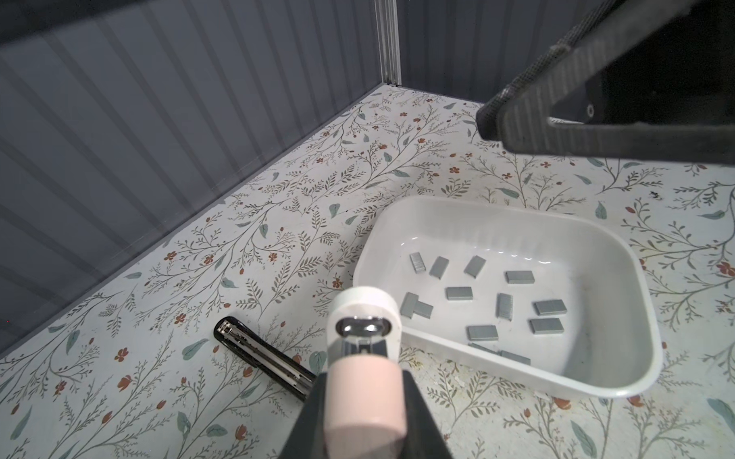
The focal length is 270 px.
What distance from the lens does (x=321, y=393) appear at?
3.11 inches

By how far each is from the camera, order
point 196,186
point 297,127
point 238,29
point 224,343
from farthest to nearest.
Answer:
point 297,127 > point 196,186 > point 238,29 > point 224,343

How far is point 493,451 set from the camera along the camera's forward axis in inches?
8.92

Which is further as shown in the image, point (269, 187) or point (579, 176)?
point (269, 187)

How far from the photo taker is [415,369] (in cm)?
27.5

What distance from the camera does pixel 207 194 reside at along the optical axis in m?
0.530

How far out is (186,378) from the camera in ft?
1.002

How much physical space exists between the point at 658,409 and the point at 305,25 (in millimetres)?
714

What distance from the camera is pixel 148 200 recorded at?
0.460 meters

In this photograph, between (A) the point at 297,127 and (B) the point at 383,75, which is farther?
(B) the point at 383,75

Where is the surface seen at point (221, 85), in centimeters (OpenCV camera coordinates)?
(-25.8, -23.7, 47.5)

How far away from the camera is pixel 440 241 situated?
363 millimetres

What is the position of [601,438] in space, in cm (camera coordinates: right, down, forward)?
(19.0, 15.9, 22.2)

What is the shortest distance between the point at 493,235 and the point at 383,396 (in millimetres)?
302

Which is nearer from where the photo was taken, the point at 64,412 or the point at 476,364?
the point at 476,364

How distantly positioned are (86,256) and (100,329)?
0.134 meters

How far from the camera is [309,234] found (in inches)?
16.47

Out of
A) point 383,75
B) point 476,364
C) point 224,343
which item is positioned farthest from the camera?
point 383,75

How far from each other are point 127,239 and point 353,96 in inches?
22.45

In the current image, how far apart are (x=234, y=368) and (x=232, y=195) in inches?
12.29

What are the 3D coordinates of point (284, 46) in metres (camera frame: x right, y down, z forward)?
(-0.162, -0.334, 0.532)

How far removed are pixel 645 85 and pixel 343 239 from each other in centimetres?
32.6

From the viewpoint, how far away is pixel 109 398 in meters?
0.303
